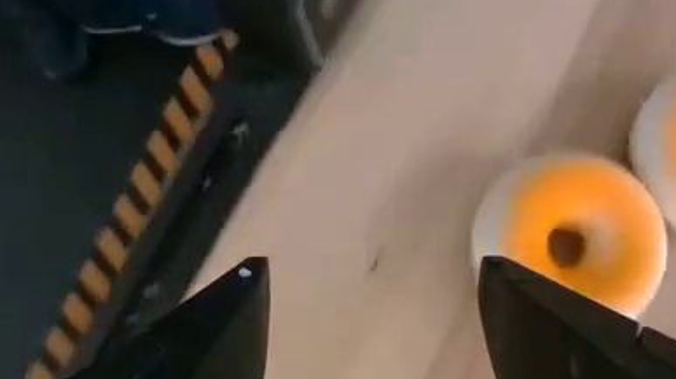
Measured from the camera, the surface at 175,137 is 15cm away.
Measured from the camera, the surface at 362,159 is 16cm away.
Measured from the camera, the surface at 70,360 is 15cm away.
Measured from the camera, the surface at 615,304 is 13cm away.
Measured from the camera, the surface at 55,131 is 16cm away.
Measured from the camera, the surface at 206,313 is 8cm away.
